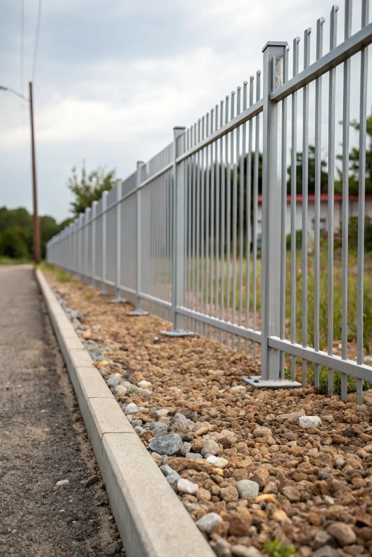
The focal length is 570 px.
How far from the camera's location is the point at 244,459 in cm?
251

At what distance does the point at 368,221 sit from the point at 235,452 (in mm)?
5553

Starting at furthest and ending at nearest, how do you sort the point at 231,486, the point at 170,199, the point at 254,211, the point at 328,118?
1. the point at 170,199
2. the point at 254,211
3. the point at 328,118
4. the point at 231,486

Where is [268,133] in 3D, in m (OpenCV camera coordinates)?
(0.55, -0.98, 3.86)

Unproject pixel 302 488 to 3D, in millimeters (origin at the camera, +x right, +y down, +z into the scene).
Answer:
(444, 800, 2178)

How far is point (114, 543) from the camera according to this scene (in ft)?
7.09

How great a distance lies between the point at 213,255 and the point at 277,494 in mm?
3231

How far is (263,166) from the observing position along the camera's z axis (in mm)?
3908

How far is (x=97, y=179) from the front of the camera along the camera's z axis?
146ft

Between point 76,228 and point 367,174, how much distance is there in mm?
11230

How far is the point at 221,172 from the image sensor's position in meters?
4.93

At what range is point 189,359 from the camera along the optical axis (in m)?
5.09

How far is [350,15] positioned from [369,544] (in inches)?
95.8

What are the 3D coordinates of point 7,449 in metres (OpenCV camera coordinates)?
(-0.99, 0.96, 3.19)

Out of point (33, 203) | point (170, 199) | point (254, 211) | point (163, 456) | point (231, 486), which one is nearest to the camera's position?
point (231, 486)

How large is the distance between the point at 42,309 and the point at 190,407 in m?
7.68

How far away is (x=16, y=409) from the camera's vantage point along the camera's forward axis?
3.99 meters

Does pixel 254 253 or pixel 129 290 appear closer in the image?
pixel 254 253

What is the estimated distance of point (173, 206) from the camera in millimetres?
6355

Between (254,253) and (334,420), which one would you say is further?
(254,253)

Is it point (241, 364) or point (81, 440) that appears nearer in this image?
point (81, 440)

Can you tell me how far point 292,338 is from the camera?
367 cm

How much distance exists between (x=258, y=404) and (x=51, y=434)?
1.28 meters
